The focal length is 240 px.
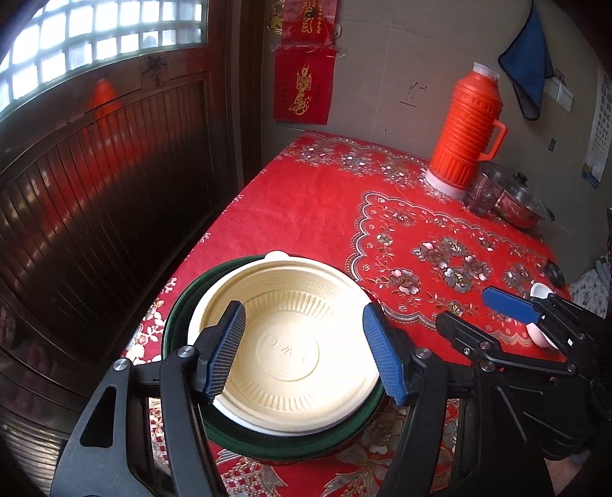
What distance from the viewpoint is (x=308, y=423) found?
12.2 centimetres

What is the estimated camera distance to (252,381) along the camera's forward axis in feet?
0.559

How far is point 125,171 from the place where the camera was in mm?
340

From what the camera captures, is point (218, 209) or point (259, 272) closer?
point (259, 272)

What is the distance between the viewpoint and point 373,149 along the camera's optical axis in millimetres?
616

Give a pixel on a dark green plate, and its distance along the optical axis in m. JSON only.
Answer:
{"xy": [180, 317], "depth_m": 0.156}

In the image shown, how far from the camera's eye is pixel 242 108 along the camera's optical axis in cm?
60.7

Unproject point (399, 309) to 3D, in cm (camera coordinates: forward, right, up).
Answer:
(26.9, 11.9, -7.4)

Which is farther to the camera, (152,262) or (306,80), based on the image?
(306,80)

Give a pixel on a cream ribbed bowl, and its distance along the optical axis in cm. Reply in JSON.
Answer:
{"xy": [291, 344], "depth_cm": 19.9}

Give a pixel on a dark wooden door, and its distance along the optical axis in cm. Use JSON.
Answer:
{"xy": [115, 184], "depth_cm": 32.4}

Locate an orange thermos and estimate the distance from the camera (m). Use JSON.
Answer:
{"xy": [467, 126], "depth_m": 0.365}

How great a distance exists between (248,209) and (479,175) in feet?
1.615

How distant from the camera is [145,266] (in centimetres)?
46.3

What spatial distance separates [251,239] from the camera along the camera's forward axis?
0.331 metres

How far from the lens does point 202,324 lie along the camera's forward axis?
0.512 feet

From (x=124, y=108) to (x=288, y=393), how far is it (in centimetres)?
49.7

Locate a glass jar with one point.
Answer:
[484,195]

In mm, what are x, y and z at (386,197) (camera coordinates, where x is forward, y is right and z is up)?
(439, 164, 104)

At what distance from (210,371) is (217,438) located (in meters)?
0.081

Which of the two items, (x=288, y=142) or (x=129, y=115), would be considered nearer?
(x=129, y=115)

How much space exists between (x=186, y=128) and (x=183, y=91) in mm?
97

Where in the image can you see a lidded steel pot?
(524, 207)
